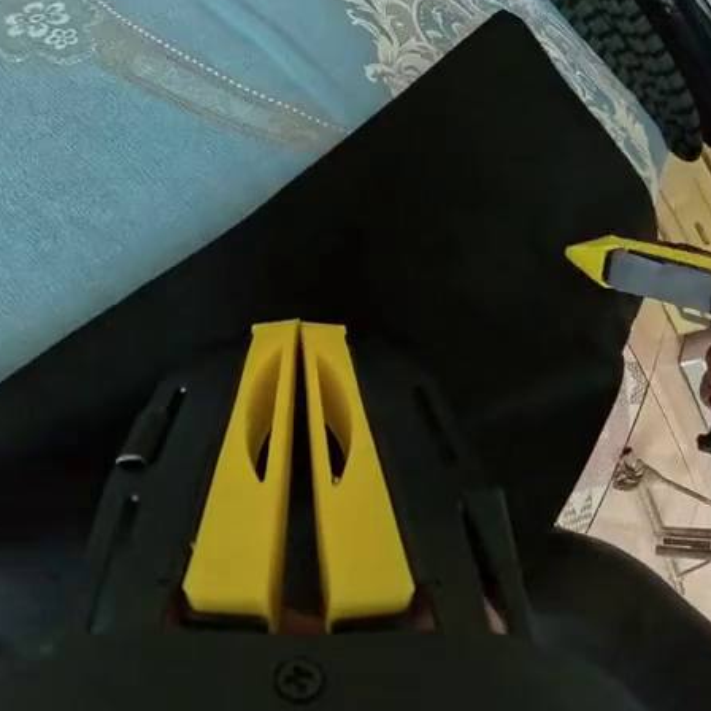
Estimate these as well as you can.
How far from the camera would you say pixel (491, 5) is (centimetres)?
39.4 centimeters
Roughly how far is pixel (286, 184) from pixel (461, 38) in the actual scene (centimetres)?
26.9 centimeters
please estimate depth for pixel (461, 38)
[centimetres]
34.8 centimeters
